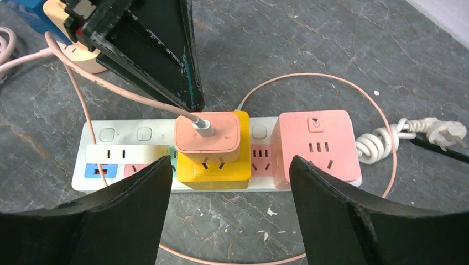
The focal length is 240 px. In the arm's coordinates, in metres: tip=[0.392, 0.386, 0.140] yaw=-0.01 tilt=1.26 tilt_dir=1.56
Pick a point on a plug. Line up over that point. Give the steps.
Plug: pixel (447, 132)
Going straight down, the gripper lands at: (231, 172)
Error right in the image ~ 0.226 m
Error up in the image ~ 0.053 m
Image right, in the arm's axes = (cos(yaw), sin(yaw)) = (cos(-0.01), sin(-0.01)) = (1.000, -0.010)
Image up, in the arm's axes = (-sin(yaw), cos(yaw)) = (0.010, 1.000)
Move = error right * image right + error up * image up = 0.226 * (1.000, -0.010) + 0.053 * (0.010, 1.000) = (0.227, 0.051) m
Goal = tip + move = (0.392, 0.386) + (0.227, 0.051) = (0.619, 0.437) m
Length of the move = sqrt(0.227**2 + 0.051**2) = 0.233 m
Lined up before the move (within 0.02 m)? 0.233 >= 0.02, so no
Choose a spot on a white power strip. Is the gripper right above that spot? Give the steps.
White power strip: pixel (124, 132)
Going straight down, the gripper lands at: (231, 172)
Error right in the image ~ -0.119 m
Error up in the image ~ 0.058 m
Image right, in the arm's axes = (cos(yaw), sin(yaw)) = (cos(-0.01), sin(-0.01)) = (1.000, -0.010)
Image up, in the arm's axes = (-sin(yaw), cos(yaw)) = (0.010, 1.000)
Move = error right * image right + error up * image up = -0.119 * (1.000, -0.010) + 0.058 * (0.010, 1.000) = (-0.118, 0.059) m
Goal = tip + move = (0.392, 0.386) + (-0.118, 0.059) = (0.274, 0.445) m
Length of the move = sqrt((-0.118)**2 + 0.059**2) = 0.132 m
Lined up (within 0.02 m)? 0.132 >= 0.02, so no
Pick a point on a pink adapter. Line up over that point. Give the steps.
Pink adapter: pixel (311, 133)
Going straight down, the gripper lands at: (231, 172)
Error right in the image ~ 0.065 m
Error up in the image ~ 0.032 m
Image right, in the arm's axes = (cos(yaw), sin(yaw)) = (cos(-0.01), sin(-0.01)) = (1.000, -0.010)
Image up, in the arm's axes = (-sin(yaw), cos(yaw)) = (0.010, 1.000)
Move = error right * image right + error up * image up = 0.065 * (1.000, -0.010) + 0.032 * (0.010, 1.000) = (0.065, 0.031) m
Goal = tip + move = (0.392, 0.386) + (0.065, 0.031) = (0.457, 0.417) m
Length of the move = sqrt(0.065**2 + 0.031**2) = 0.072 m
Lined up before the move (within 0.02 m)? 0.072 >= 0.02, so no
